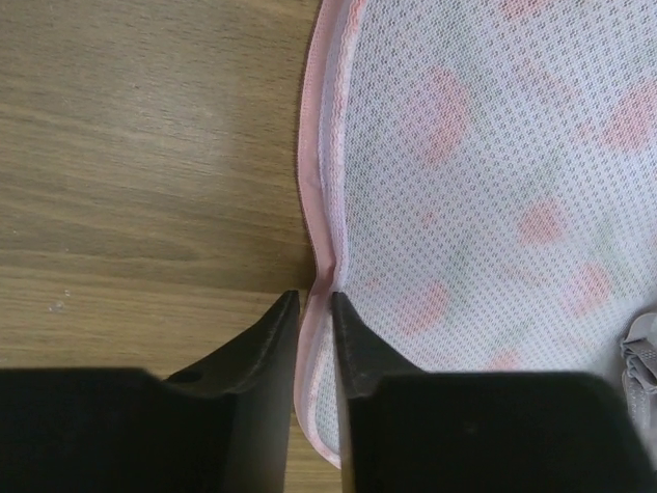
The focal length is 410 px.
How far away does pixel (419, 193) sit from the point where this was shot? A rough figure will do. 5 inches
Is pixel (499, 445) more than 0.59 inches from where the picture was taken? yes
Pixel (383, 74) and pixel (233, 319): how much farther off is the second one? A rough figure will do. 2 inches
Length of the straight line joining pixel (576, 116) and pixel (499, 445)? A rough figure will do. 5 inches
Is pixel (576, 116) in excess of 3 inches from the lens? yes
